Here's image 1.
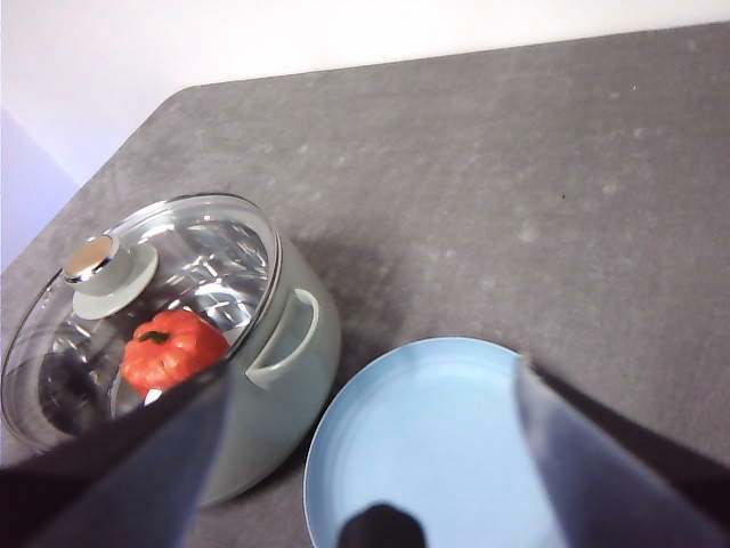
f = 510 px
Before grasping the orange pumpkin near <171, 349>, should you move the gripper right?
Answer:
No.
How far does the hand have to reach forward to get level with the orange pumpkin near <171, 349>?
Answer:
23.5 cm.
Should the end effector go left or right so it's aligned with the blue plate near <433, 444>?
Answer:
Right.
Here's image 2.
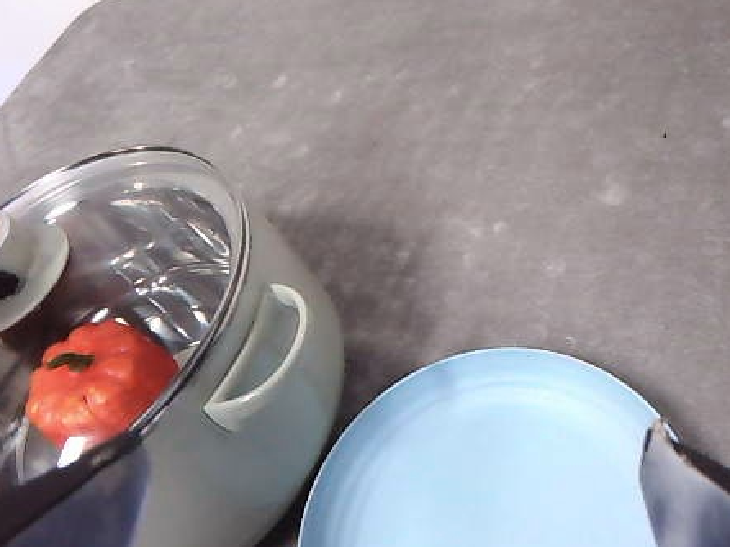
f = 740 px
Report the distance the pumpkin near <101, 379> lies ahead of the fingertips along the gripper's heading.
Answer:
23.9 cm.
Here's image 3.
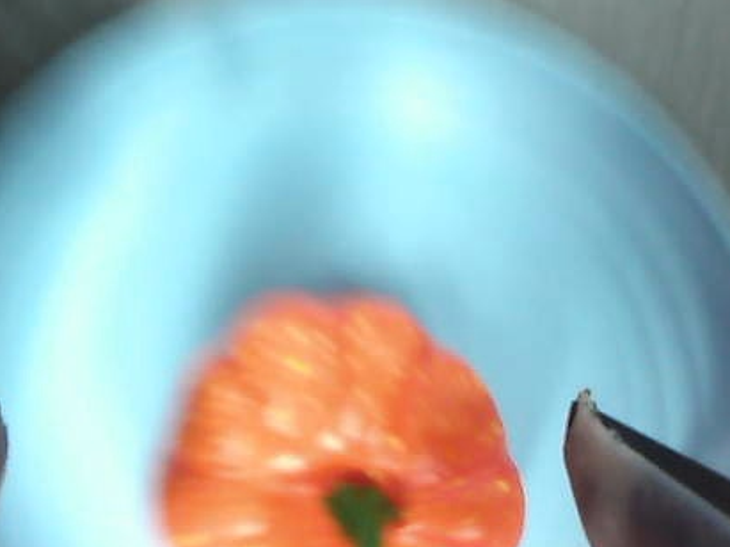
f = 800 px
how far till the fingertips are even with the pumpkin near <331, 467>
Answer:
1.1 cm.
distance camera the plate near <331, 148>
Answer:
21.4 cm.
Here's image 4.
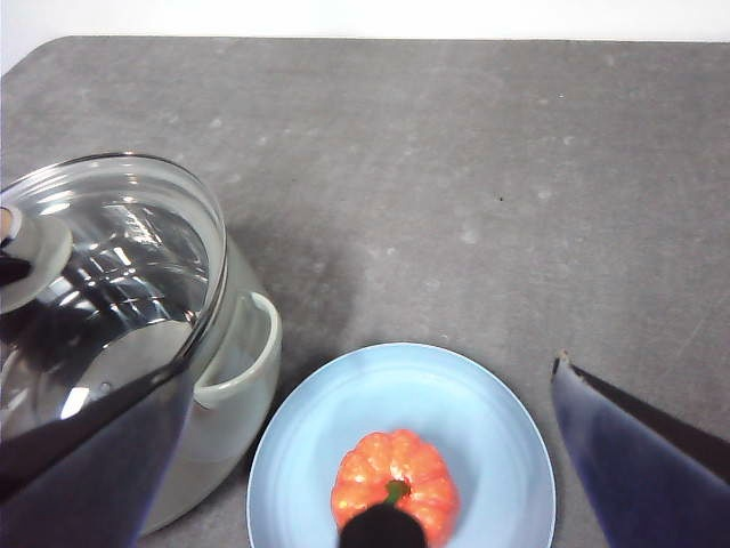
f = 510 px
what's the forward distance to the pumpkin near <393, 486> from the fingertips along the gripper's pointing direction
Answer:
11.9 cm.
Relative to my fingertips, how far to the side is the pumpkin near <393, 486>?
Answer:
1.2 cm right.
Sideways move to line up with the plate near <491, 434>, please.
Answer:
8.3 cm right.
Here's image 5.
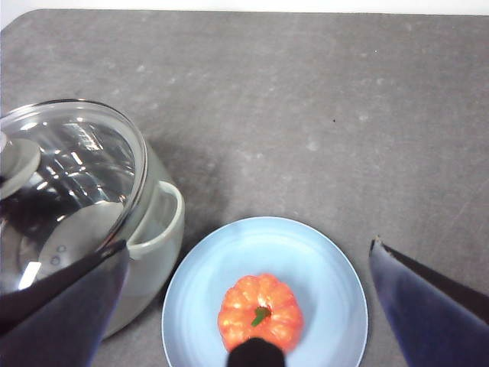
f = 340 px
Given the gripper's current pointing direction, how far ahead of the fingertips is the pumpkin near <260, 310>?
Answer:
12.4 cm.
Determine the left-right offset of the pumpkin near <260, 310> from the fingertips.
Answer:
0.9 cm right.
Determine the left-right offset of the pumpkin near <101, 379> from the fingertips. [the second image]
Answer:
15.7 cm left.
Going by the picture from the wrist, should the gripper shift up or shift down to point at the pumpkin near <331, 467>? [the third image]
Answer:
Down.
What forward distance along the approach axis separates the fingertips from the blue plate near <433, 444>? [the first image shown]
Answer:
19.8 cm.
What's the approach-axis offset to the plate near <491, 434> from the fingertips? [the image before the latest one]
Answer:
18.1 cm.
